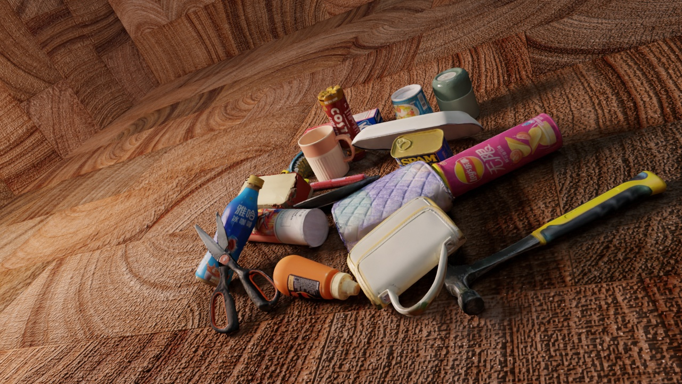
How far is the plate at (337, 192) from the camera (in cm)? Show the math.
Edge pixels: (295, 208), (379, 177)
Real span ~ 17.6 cm
Apparent span = sqrt((379 - 295)**2 + (208 - 177)**2) = 90 px
Focal length ~ 490 px
Depth = focal length * real span / apparent span = 490 * 17.6 / 90 = 95.8 cm
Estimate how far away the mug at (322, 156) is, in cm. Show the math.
Edge pixels: (317, 127), (343, 176)
Real span ~ 12.5 cm
Apparent span = sqrt((343 - 317)**2 + (176 - 127)**2) = 55 px
Depth = focal length * real span / apparent span = 490 * 12.5 / 55 = 111.4 cm
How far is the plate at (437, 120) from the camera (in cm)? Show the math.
Edge pixels: (351, 141), (479, 122)
Real span ~ 26.1 cm
Apparent span = sqrt((479 - 351)**2 + (141 - 122)**2) = 129 px
Depth = focal length * real span / apparent span = 490 * 26.1 / 129 = 99.1 cm
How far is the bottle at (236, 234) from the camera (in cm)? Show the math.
Edge pixels: (259, 177), (208, 284)
Real span ~ 22.3 cm
Apparent span = sqrt((259 - 208)**2 + (284 - 177)**2) = 119 px
Depth = focal length * real span / apparent span = 490 * 22.3 / 119 = 91.8 cm
